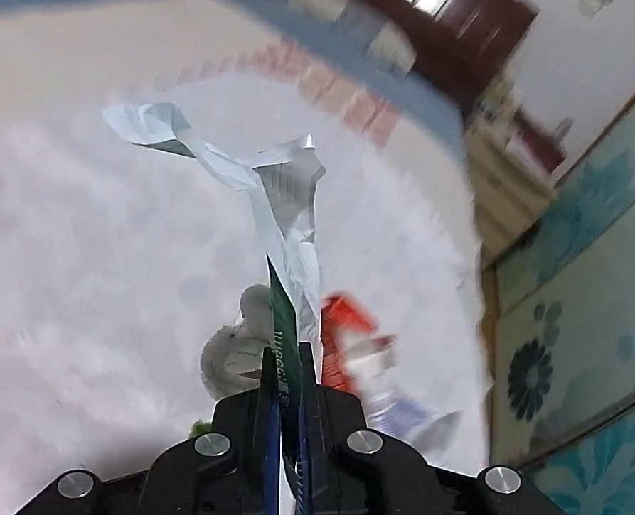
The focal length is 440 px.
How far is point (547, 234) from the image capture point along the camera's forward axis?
1.821 m

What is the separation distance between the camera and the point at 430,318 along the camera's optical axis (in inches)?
19.01

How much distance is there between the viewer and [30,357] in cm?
21.7

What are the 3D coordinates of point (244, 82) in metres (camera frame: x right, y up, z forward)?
(-0.124, 0.305, 0.712)

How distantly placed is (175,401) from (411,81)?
1.623 m

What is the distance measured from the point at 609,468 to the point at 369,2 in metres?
1.899

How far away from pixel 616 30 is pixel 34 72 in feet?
7.636

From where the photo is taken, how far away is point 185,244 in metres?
0.375

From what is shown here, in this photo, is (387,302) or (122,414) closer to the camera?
(122,414)

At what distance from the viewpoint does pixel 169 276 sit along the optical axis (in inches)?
13.21

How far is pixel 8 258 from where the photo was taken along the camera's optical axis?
10.01 inches

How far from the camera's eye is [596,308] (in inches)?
47.61

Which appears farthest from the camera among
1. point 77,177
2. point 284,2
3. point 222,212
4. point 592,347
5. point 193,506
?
point 284,2

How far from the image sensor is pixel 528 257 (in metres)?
1.854

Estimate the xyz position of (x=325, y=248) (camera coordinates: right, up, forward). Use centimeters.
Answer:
(0.9, 1.0, 48.6)

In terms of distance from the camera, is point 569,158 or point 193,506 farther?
point 569,158

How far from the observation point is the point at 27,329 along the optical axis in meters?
0.230

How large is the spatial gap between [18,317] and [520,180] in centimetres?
187.2

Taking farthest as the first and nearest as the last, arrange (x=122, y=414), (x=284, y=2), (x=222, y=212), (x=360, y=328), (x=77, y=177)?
(x=284, y=2)
(x=222, y=212)
(x=77, y=177)
(x=360, y=328)
(x=122, y=414)

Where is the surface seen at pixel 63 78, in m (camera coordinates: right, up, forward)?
(-0.306, 0.221, 0.438)

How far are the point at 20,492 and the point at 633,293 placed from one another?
1.450m

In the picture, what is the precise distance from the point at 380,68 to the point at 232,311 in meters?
1.348

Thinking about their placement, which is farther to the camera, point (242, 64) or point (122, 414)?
point (242, 64)
